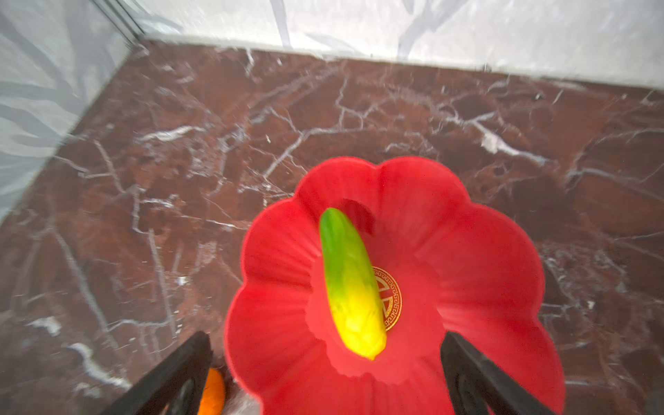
### Is the red fruit bowl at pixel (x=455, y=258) located on the left relative to the gripper in this image? Return a boolean.
false

### If the hand keeps moving straight where it points, how far until the fingertips are level with the red fruit bowl, in mm?
In the pointing direction, the distance still to close between the jaws and the red fruit bowl is 110 mm.

